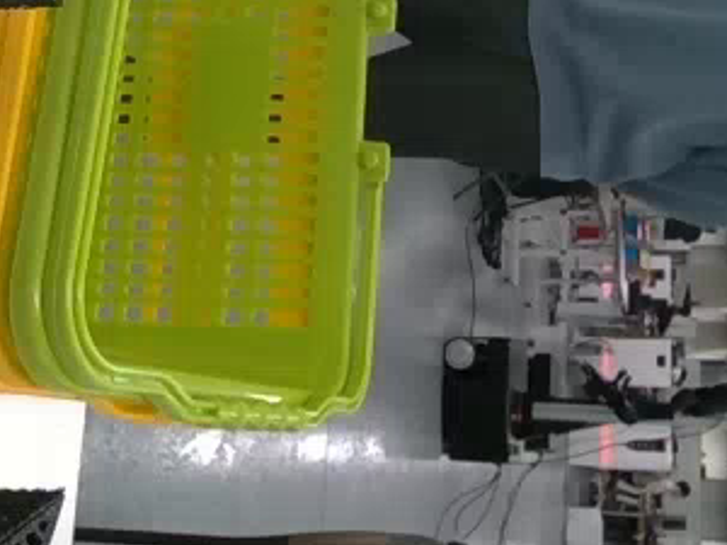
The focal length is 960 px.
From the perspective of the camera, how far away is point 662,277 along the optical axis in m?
8.022

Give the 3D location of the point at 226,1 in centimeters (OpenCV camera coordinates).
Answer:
(-7.7, -15.3, 53.4)

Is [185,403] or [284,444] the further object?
[284,444]

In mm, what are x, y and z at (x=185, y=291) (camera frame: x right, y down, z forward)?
(-94, 10, 509)

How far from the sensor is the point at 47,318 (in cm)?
25.8

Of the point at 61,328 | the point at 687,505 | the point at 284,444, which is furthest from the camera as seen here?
the point at 687,505

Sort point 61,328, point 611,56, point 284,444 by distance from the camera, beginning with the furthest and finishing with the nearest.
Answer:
point 284,444 → point 611,56 → point 61,328

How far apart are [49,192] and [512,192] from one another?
5.611 m

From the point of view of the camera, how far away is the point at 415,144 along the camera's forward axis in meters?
1.644

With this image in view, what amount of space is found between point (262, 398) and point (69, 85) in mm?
161

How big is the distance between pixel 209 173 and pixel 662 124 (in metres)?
1.124

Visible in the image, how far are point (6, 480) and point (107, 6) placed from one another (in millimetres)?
378

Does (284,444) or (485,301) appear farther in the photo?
(485,301)

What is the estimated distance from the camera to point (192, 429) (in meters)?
2.260

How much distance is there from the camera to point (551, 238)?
718.5 centimetres

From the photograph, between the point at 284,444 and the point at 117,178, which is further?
the point at 284,444

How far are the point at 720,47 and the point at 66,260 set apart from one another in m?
1.383

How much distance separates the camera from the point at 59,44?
0.270 meters

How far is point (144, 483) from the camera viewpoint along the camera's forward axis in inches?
80.74

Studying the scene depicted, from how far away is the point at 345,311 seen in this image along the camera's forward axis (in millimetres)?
491

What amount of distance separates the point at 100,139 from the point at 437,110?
1354mm

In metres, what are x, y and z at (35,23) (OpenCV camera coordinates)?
(-0.094, -0.072, 0.275)

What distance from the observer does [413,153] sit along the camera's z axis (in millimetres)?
1682
